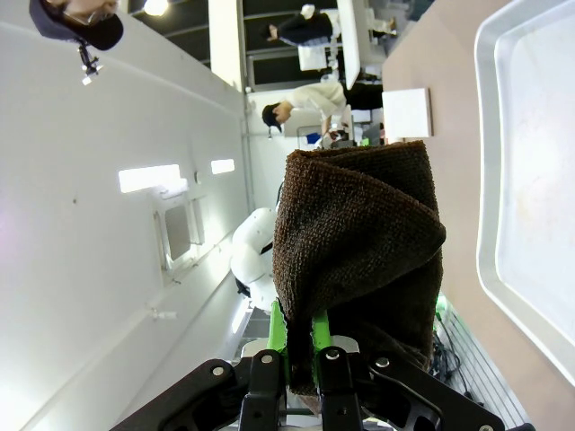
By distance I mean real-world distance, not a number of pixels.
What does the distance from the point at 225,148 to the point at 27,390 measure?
419.5cm

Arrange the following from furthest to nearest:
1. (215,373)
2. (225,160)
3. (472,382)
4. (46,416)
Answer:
(225,160) > (46,416) > (472,382) > (215,373)

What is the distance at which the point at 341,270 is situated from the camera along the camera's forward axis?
140 mm

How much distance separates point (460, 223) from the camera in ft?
1.776

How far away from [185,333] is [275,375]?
352.0 cm

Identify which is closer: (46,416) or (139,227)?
(46,416)

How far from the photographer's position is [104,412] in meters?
1.829

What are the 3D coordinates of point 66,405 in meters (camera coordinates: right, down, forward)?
(-1.402, 1.165, 1.507)

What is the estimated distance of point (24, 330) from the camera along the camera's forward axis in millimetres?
1334

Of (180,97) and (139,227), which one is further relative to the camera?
(180,97)

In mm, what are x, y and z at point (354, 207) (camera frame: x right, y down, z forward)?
(28, -6, 133)

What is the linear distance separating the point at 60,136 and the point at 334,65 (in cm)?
423.9

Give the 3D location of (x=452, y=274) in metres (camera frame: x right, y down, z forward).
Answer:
(0.325, 0.103, 0.586)

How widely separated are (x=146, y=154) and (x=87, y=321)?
5.215 ft

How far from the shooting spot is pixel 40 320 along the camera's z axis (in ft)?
4.832

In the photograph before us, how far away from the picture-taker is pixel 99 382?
6.124 feet

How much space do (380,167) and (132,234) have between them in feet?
8.999

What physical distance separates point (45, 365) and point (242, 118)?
506.7 cm

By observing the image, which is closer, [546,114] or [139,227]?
[546,114]

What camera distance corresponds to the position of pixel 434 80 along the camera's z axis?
585 millimetres

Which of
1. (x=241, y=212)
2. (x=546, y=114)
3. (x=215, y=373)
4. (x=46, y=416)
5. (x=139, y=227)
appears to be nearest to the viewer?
(x=215, y=373)

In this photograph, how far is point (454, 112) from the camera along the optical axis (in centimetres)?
51.8

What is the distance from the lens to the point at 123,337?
2.249 meters
